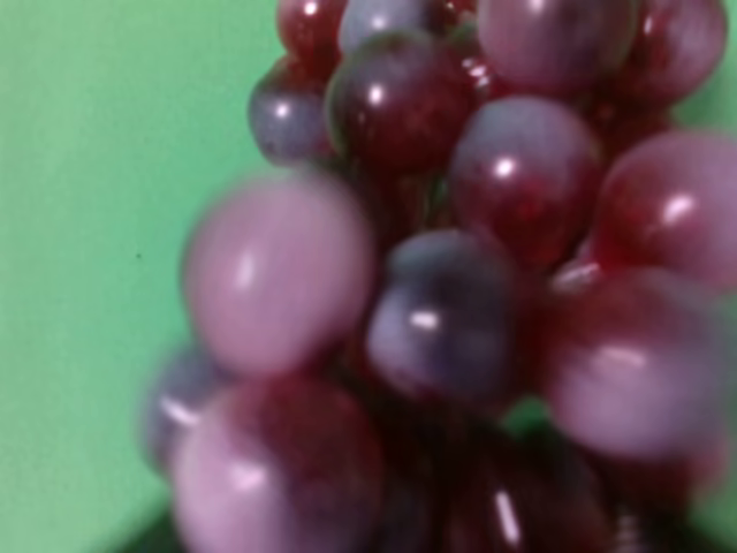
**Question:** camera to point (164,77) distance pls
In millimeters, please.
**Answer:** 174mm

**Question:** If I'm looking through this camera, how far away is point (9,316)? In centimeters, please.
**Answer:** 18.8cm

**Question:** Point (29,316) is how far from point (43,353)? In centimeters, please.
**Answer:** 1.1cm

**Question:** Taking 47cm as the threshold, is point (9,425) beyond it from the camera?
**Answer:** No

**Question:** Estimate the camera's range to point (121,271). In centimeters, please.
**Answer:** 18.4cm

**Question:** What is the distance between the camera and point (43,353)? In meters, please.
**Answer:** 0.190m

